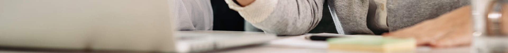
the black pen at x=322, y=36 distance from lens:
44.4 inches.
